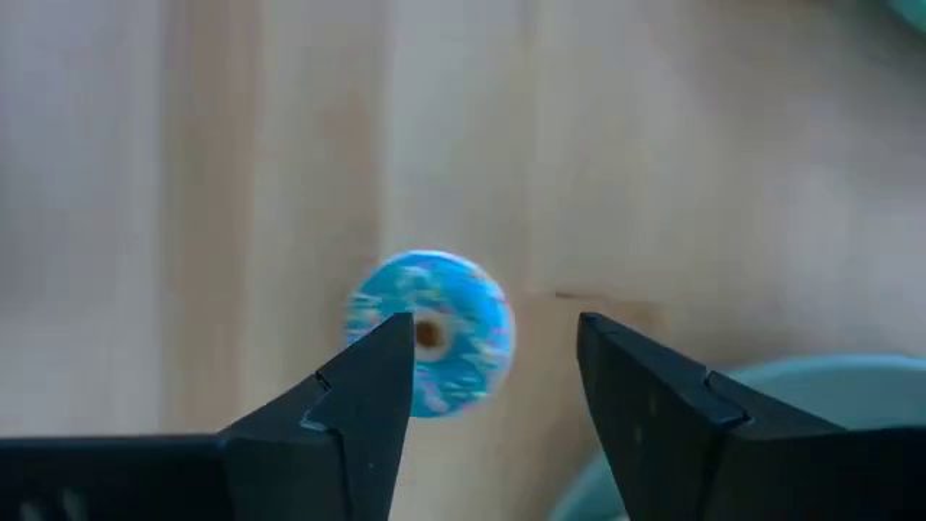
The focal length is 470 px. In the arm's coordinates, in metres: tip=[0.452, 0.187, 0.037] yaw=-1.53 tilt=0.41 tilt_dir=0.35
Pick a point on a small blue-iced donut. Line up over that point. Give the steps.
Small blue-iced donut: pixel (428, 335)
Where the gripper would land: (509, 327)
Offset right in the image ≈ -0.023 m
Offset up in the image ≈ -0.002 m
Image right, in the arm's axes = (cos(yaw), sin(yaw)) = (cos(-1.53), sin(-1.53)) = (0.041, -0.999)
Image up, in the arm's axes = (-sin(yaw), cos(yaw)) = (0.999, 0.041)
Move = offset right · image right + offset up · image up = -0.023 · (0.041, -0.999) + (-0.002) · (0.999, 0.041) = (-0.003, 0.023) m
New position = tip + move = (0.452, 0.187) + (-0.003, 0.023) = (0.449, 0.210) m
Length of the move = √((-0.003)² + 0.023²) = 0.023 m
Lined up already (within 0.02 m)? 0.023 ≥ 0.02, so no
